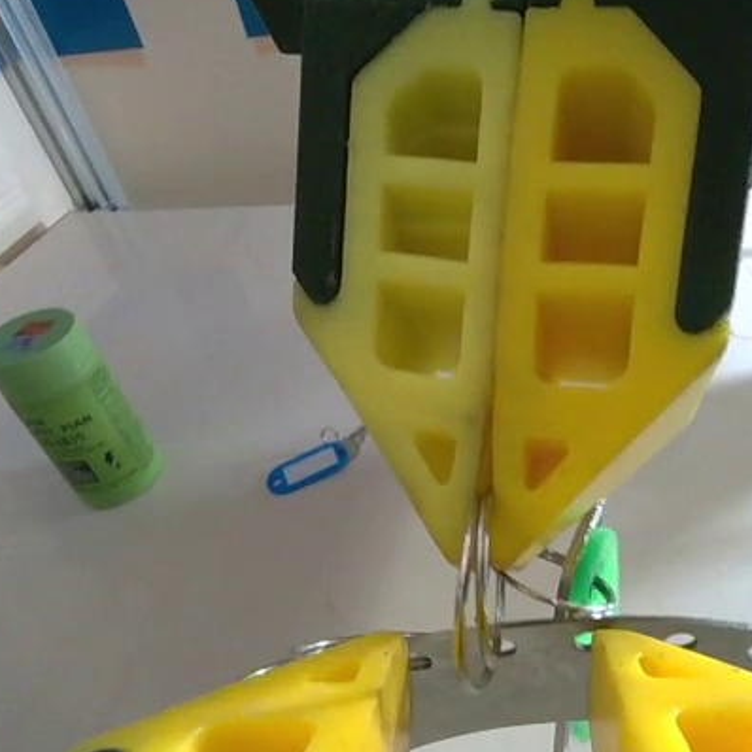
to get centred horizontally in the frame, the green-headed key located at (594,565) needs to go left.
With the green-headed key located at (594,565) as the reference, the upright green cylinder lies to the left in the picture.
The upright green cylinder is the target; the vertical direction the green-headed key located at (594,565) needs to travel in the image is up.
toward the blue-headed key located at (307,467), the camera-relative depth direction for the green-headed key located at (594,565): farther
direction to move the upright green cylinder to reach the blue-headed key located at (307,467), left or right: right
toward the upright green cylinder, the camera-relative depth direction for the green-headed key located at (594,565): farther
